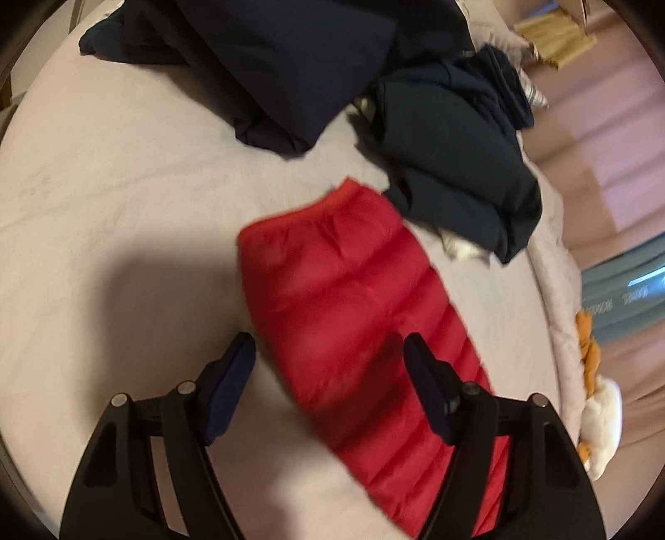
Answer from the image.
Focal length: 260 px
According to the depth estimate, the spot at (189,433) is 0.051 m from the camera.
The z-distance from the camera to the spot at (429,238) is 0.233 m.
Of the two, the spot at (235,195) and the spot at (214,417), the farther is the spot at (235,195).
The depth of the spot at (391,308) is 0.140 m.
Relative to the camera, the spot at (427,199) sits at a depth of 0.210 m.
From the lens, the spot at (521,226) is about 0.230 m away.
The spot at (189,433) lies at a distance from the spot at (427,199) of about 0.228 m.
